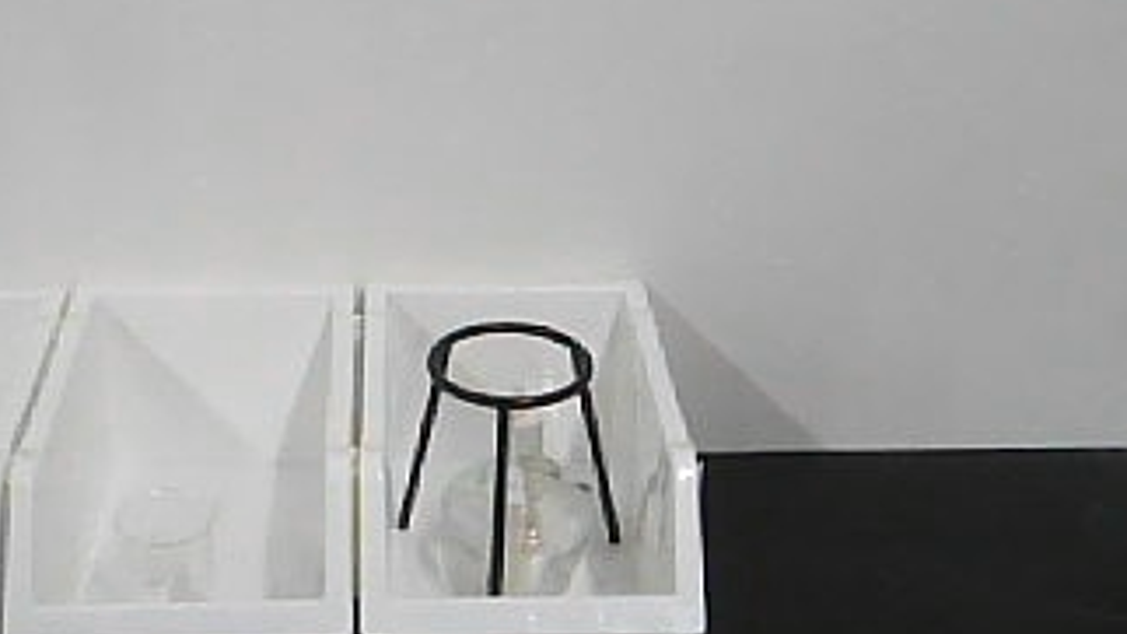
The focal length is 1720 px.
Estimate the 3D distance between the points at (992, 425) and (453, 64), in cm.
38.5
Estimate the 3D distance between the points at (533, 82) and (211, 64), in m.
0.169
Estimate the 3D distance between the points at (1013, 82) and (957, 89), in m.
0.032
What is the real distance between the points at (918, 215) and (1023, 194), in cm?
5.9
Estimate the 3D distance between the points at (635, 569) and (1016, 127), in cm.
31.4
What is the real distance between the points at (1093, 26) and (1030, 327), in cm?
17.5
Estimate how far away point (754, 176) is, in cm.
92.7
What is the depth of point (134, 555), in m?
0.883
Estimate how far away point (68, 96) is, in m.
0.896
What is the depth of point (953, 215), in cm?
94.1
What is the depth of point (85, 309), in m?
0.936
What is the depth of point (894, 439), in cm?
99.4
